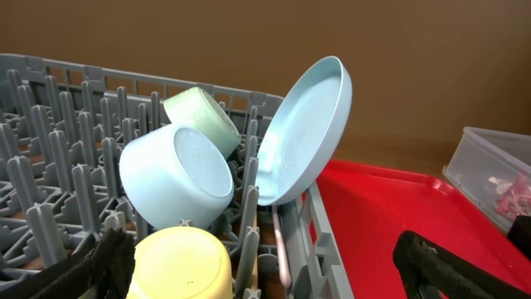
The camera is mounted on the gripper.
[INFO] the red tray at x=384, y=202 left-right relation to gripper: right
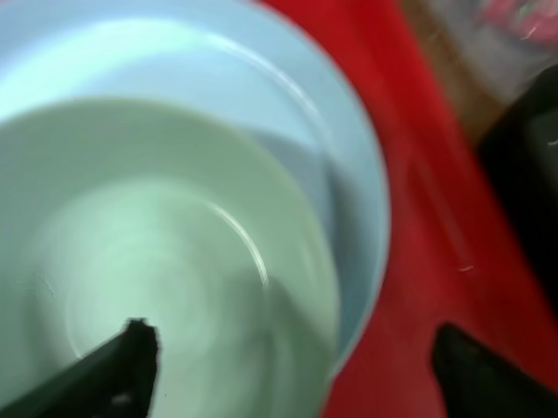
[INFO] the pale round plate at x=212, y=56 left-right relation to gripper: left
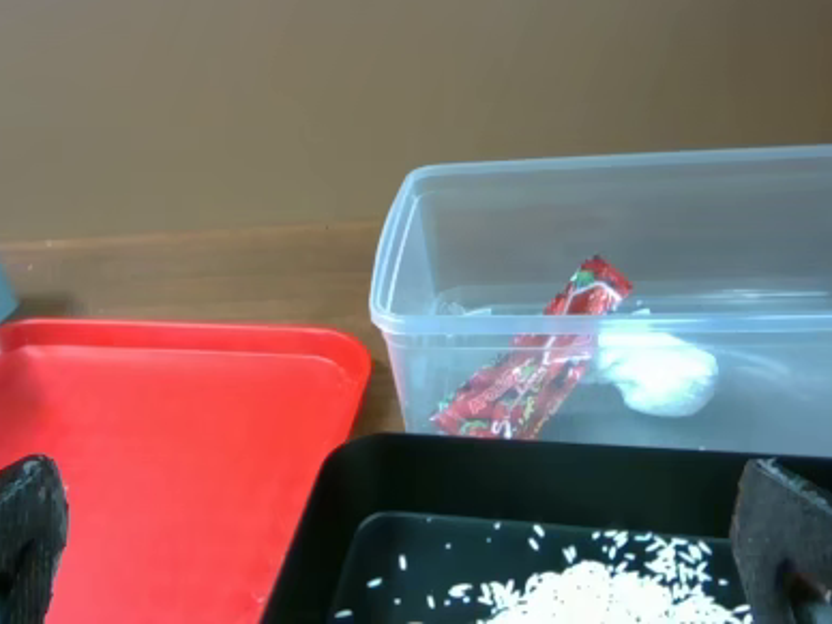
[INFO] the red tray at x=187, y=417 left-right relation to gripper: left
